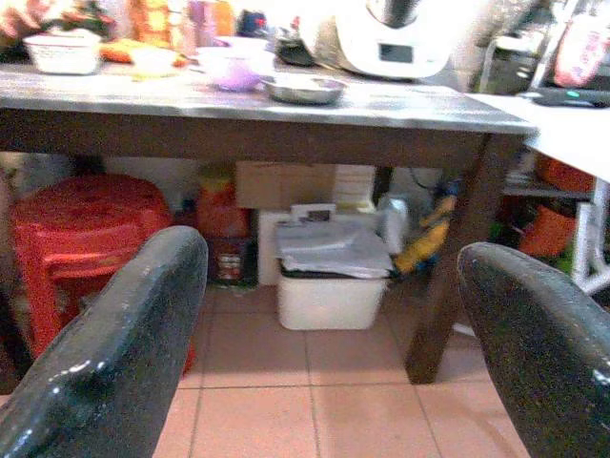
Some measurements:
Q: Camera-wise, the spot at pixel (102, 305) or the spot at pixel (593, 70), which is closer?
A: spot at pixel (102, 305)
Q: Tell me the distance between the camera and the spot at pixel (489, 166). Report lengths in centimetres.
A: 71.4
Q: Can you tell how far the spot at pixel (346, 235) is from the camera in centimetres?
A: 116.0
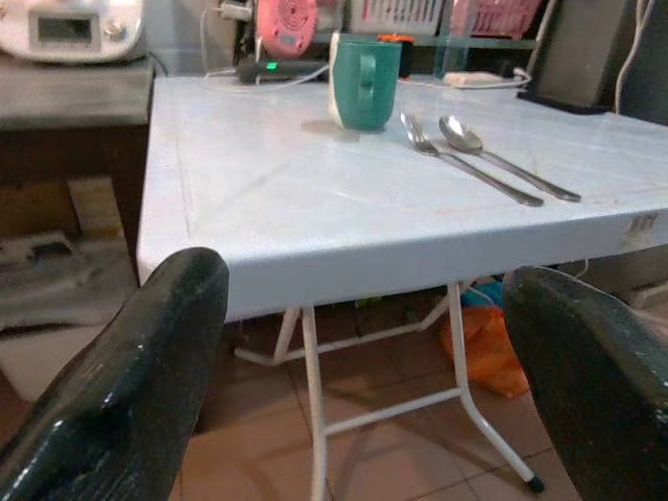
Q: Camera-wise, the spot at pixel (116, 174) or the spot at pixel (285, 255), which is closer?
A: spot at pixel (285, 255)
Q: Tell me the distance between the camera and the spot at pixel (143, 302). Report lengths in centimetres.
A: 7.2
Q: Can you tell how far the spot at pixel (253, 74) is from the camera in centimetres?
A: 77.1
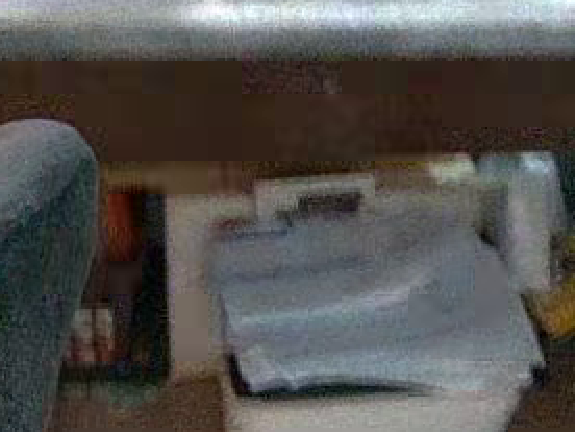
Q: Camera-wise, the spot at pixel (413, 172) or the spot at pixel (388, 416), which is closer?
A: spot at pixel (388, 416)
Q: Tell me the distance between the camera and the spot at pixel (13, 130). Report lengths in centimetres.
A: 9.4
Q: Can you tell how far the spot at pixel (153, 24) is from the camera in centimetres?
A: 35.1
